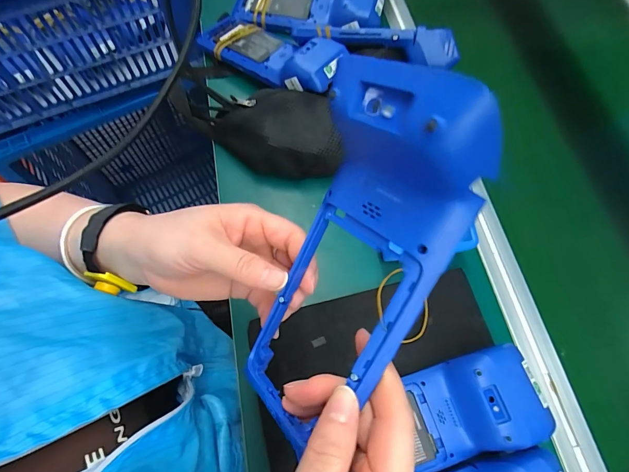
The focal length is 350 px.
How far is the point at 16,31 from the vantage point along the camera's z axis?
0.427 meters

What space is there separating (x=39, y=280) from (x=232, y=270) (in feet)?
0.419

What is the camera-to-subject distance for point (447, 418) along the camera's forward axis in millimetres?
317

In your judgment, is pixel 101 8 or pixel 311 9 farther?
pixel 311 9

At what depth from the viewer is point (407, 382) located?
13.18 inches

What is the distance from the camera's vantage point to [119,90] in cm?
55.8

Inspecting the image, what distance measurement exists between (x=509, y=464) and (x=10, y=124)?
752mm

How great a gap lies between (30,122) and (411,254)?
25.06 inches

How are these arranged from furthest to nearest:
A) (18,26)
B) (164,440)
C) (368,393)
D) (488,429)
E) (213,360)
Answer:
1. (18,26)
2. (213,360)
3. (488,429)
4. (164,440)
5. (368,393)

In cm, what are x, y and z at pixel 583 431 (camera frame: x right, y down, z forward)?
(27.0, 19.6, 34.8)

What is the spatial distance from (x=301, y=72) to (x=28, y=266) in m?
0.348

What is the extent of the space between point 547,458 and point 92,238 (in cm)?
39.8

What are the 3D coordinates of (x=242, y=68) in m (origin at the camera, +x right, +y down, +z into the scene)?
(-0.101, -0.233, 0.482)

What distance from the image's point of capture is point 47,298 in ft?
0.698

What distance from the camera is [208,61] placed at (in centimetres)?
50.9

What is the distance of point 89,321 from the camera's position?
0.726 feet

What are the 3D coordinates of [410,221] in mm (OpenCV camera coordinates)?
(42, -6, 151)

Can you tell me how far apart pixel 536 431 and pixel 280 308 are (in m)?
0.257

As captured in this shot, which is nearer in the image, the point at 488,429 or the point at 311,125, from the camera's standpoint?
the point at 488,429

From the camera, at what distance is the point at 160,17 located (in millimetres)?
512

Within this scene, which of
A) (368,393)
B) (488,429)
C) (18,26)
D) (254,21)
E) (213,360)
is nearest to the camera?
(368,393)

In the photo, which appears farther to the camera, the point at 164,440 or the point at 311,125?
the point at 311,125

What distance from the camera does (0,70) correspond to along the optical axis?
0.454m
